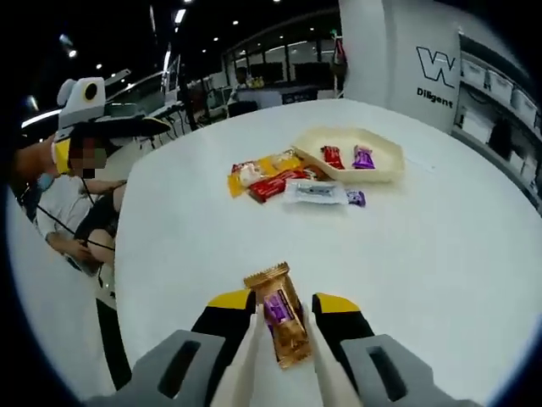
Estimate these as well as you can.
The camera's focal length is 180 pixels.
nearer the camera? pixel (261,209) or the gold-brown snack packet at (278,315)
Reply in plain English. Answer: The gold-brown snack packet at (278,315) sits closer.
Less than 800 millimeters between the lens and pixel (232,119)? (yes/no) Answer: Yes.
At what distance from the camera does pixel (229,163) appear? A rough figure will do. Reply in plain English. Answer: 337 millimeters.
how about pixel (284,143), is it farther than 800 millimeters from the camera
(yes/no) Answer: No.
